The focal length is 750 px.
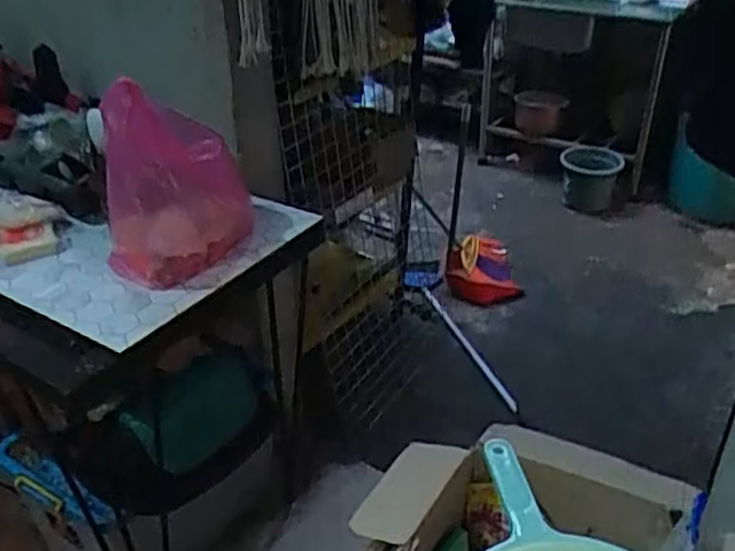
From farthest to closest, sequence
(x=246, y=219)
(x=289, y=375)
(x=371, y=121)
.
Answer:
(x=371, y=121) → (x=289, y=375) → (x=246, y=219)

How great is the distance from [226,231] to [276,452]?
631mm

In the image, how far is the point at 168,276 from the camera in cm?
123.8

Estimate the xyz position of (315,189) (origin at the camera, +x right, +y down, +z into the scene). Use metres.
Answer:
(-0.119, -0.195, 1.715)

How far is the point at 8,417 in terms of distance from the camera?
5.125 feet

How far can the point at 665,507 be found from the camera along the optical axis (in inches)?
39.83

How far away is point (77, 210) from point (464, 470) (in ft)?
2.672

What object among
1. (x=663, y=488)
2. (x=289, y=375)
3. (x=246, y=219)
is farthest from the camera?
(x=289, y=375)

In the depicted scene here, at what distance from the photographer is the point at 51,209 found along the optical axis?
1362mm

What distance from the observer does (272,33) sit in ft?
3.903

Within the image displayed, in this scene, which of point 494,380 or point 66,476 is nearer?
point 66,476

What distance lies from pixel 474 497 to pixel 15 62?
1207 millimetres

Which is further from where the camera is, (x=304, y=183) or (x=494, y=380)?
(x=494, y=380)

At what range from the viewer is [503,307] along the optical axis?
258.7 centimetres

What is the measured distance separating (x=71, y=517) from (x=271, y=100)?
88.4 cm

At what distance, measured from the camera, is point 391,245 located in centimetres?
229.6

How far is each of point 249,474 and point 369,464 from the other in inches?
16.30

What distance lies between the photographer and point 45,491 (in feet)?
4.740

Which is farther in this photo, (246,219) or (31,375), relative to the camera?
(246,219)

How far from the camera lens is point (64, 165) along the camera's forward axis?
131.9 cm

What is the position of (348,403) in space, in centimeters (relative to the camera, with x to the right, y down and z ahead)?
(-5.1, 34.1, 200.3)

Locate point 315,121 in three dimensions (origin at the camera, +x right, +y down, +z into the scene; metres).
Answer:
(-0.109, -0.322, 1.566)

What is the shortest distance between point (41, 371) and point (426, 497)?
57.7 cm
